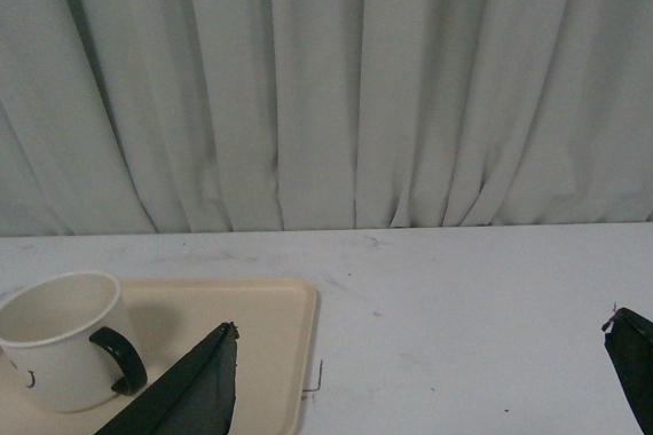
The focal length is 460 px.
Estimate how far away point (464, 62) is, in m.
0.507
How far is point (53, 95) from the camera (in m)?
0.501
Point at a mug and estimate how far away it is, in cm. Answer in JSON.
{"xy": [67, 338], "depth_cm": 34.0}
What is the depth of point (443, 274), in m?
0.551
